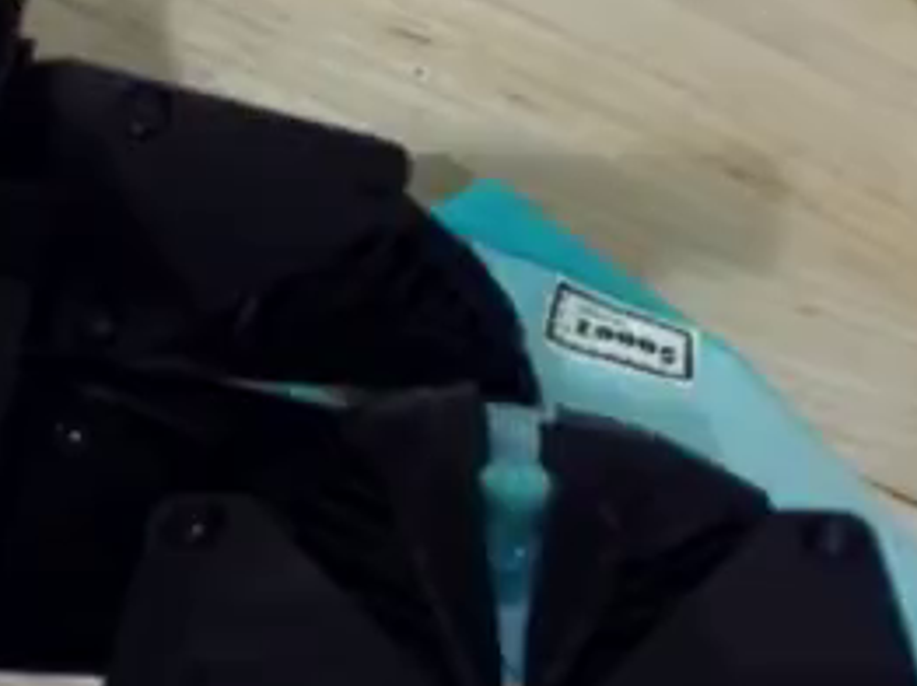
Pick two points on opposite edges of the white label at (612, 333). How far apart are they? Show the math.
Physical span ≈ 2.9 cm
Endpoints: (551, 310), (695, 364)
Apparent span = √((695 − 551)² + (364 − 310)²) = 154 px
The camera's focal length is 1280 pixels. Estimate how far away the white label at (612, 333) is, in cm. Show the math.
Distance from the camera = focal length × physical span ÷ apparent span = 1280 × 2.9 ÷ 154 = 24.1 cm
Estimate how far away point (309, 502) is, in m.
0.167
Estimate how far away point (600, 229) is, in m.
0.318
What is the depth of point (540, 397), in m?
0.236
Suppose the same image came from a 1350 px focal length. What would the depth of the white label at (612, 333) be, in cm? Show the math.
Distance from the camera = focal length × physical span ÷ apparent span = 1350 × 2.9 ÷ 154 = 25.4 cm
